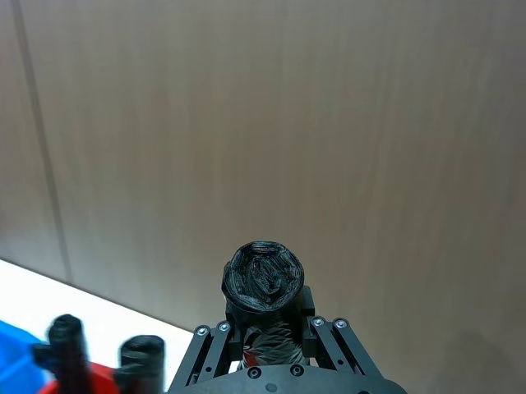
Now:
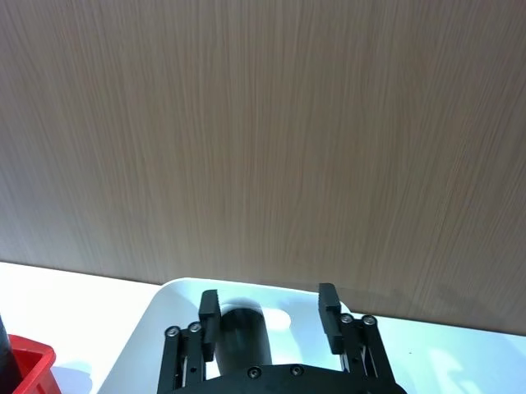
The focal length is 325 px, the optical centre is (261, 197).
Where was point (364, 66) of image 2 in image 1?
[505, 206]
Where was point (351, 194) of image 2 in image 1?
[477, 315]
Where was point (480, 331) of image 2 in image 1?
out of view
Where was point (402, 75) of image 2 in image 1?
out of view
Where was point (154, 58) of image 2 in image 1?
[309, 175]
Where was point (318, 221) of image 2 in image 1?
[438, 333]
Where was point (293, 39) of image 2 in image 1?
[438, 176]
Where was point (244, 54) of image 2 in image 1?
[390, 182]
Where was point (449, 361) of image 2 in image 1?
out of view
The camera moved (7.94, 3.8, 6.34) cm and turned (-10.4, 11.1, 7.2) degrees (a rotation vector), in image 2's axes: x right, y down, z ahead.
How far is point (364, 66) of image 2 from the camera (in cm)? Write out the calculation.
In image 1: (505, 206)
Lens distortion: small
With the camera's turn undone = (505, 206) rotated by (10.4, -11.1, -7.2) degrees = (417, 125)
Parallax in y = 125 - 66 = 59 px
Pixels from centre = 125 - 197 = -72 px
Depth = (focal length × move down - pixels from centre × move ahead) / parallax = (325 × 3.8 - (-72) × 6.34) / 59 = (1235 - (-456.48)) / 59 = 1691.48 / 59 = 28.7 cm
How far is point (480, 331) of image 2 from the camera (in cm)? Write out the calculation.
In image 1: out of view, so can't triangulate
Depth by eye ≈ 41.9 cm
